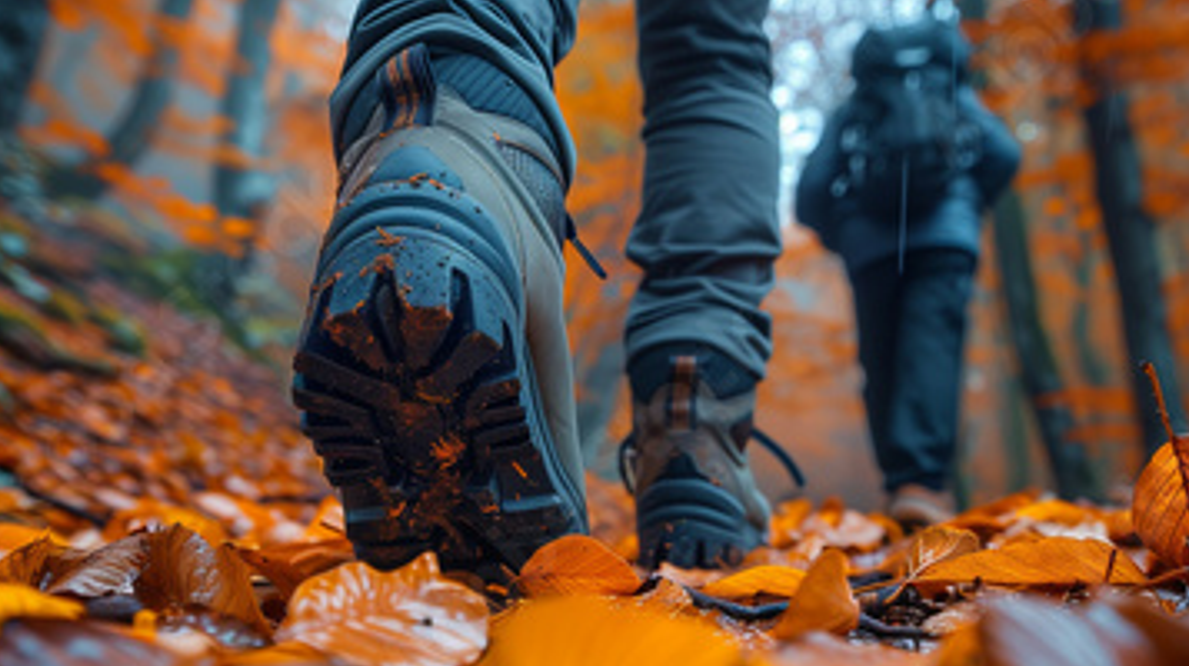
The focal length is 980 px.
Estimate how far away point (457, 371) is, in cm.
46.5
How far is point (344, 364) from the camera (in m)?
0.468
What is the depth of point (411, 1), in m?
0.555
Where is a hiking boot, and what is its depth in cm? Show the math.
Pixel: (441, 334)
Endpoints: (421, 48), (454, 567)
Span in pixels = √((454 − 421)² + (567 − 48)²) = 520 px
Actual span ≈ 25.9 cm
Distance from the camera = focal length × actual span / span in pixels = 980 × 25.9 / 520 = 48.8 cm
